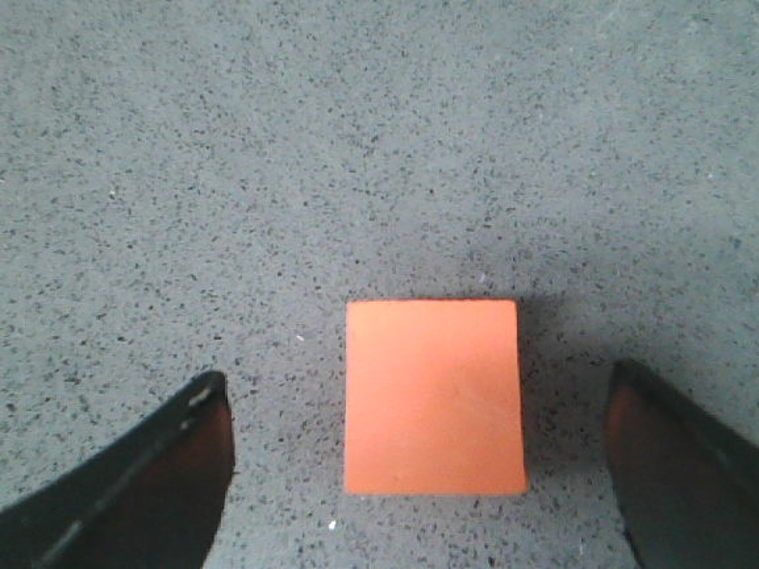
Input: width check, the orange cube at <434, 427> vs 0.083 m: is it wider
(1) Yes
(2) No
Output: (2)
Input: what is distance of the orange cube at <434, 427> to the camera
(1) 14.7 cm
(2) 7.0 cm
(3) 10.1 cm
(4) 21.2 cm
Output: (4)
